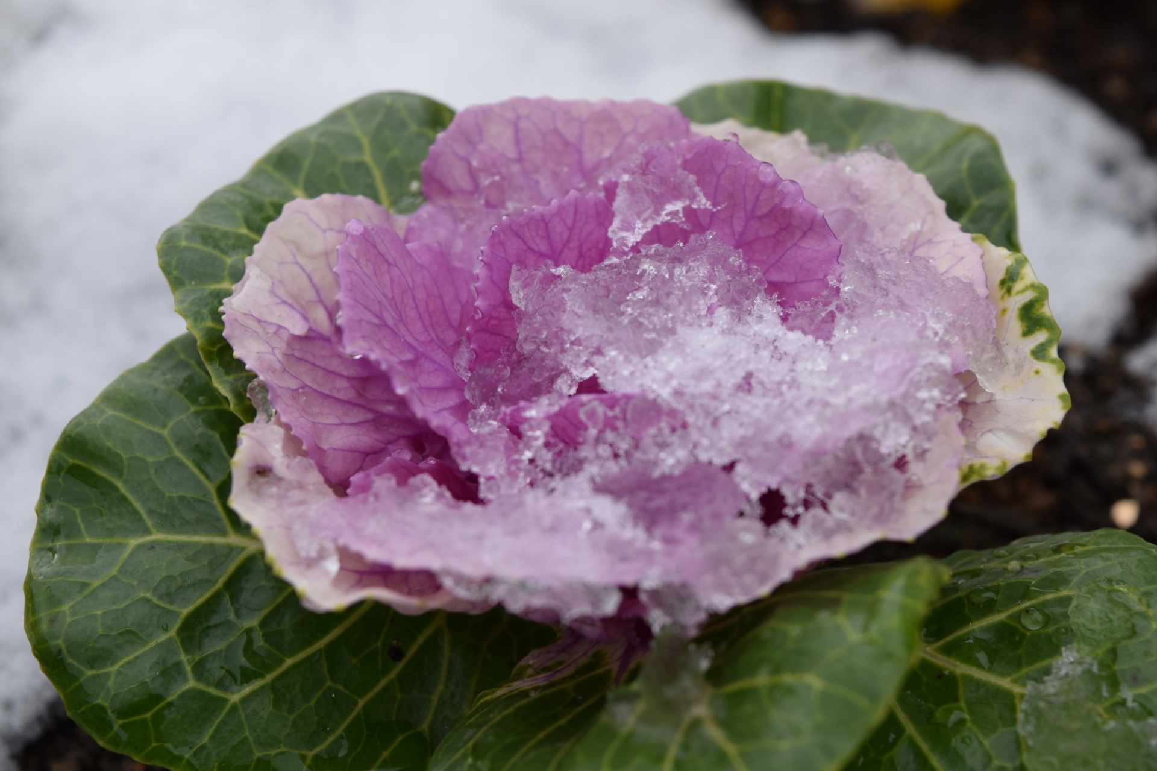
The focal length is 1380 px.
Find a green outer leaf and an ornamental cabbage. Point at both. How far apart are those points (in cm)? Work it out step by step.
Green outer leaf: at (730, 704), depth: about 20.6 cm
Ornamental cabbage: at (622, 371), depth: about 22.0 cm
Offset in the image plane: about 5.2 cm
Depth offset = 22.0 - 20.6 = 1.4 cm
Distance = sqrt(offset in the image plane^2 + depth offset^2) = sqrt(5.2^2 + 1.4^2) = 5.4 cm
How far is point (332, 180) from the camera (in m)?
0.295
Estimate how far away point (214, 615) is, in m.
0.259
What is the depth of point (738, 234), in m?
0.242
